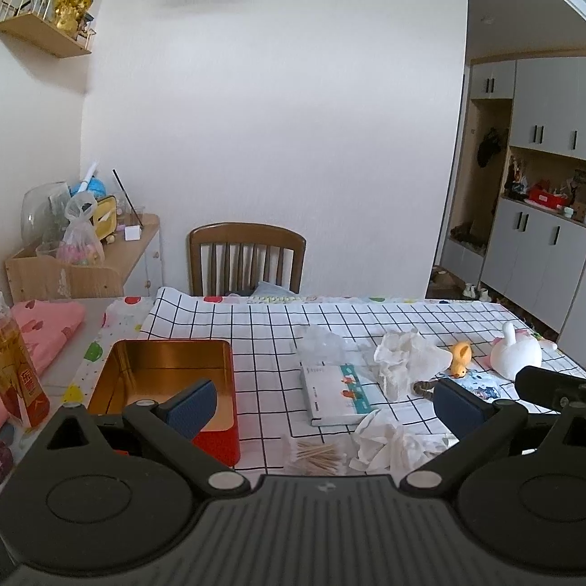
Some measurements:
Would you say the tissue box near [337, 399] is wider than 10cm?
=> no
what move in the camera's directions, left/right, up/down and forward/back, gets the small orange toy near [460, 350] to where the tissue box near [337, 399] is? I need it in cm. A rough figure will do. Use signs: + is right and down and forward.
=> (-24, +4, -15)
